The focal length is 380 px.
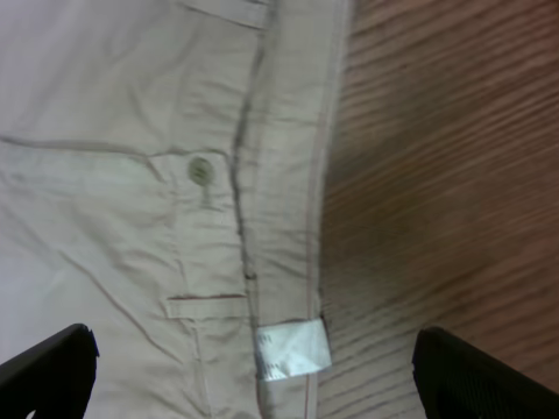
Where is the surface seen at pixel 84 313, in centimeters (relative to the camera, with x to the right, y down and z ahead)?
(-14.4, 7.7, 26.8)

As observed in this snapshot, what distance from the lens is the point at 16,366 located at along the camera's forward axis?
0.064 m

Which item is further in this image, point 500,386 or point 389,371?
point 389,371

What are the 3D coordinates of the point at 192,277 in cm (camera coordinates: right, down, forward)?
(-5.9, 4.6, 25.4)

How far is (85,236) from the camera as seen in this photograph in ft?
0.849

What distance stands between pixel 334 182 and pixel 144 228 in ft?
0.428

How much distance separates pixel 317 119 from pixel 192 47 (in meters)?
0.090

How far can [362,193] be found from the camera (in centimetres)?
23.4

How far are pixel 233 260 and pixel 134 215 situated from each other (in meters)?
0.075

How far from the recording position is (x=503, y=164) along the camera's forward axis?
8.76 inches

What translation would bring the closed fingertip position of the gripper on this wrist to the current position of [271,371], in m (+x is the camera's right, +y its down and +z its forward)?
(0.001, 0.076, 0.162)

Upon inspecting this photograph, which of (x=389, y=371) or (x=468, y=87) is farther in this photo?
(x=389, y=371)

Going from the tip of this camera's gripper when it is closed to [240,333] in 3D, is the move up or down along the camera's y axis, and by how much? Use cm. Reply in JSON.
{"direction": "down", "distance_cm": 5.0}

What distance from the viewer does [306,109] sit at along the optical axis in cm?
23.0

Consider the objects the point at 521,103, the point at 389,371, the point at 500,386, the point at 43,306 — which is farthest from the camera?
the point at 43,306

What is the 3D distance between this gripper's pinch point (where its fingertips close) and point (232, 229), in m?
0.155

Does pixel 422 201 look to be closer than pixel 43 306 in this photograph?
Yes

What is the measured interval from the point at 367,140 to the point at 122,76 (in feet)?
0.530

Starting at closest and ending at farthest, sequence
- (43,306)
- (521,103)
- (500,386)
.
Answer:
(500,386) → (521,103) → (43,306)

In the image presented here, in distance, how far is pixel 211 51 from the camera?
0.231 m

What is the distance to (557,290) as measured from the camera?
22.9 cm

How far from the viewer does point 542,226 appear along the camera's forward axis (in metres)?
0.225

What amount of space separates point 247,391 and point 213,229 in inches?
4.54

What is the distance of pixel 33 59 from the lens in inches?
9.63

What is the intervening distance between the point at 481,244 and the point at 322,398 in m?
0.142

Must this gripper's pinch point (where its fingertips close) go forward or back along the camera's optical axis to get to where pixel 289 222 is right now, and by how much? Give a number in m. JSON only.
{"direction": "forward", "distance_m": 0.146}

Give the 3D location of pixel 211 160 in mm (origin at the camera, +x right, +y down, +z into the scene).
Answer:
(-44, -32, 241)
